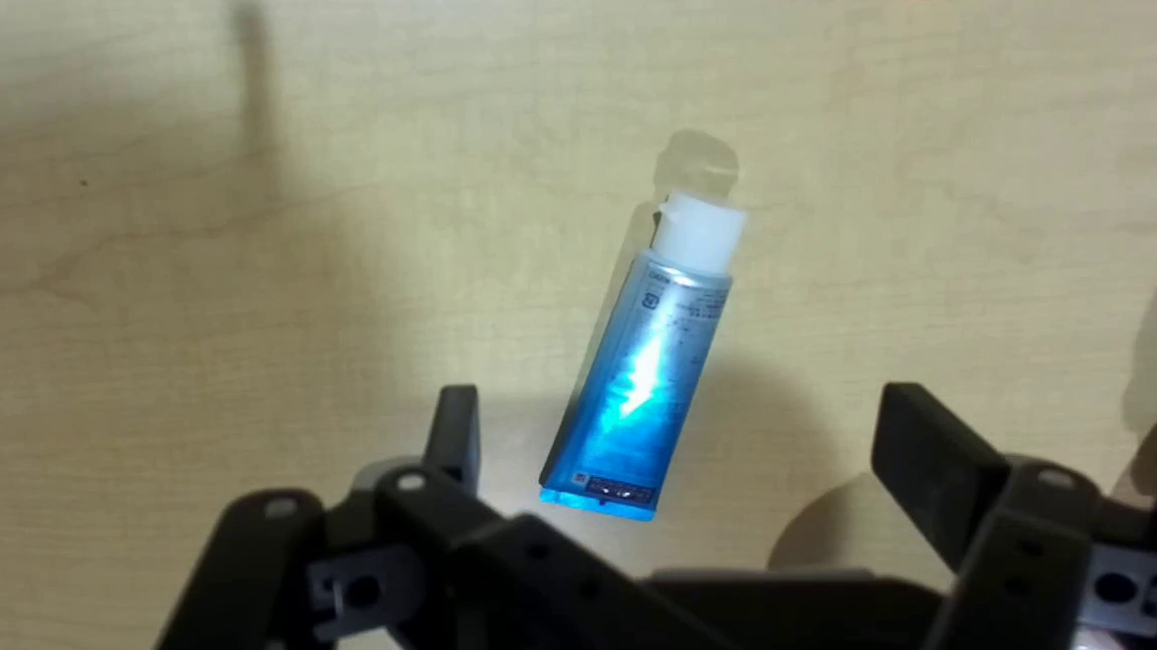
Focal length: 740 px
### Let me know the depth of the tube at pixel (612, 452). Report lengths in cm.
31.6 cm

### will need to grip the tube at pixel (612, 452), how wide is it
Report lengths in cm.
4.3 cm

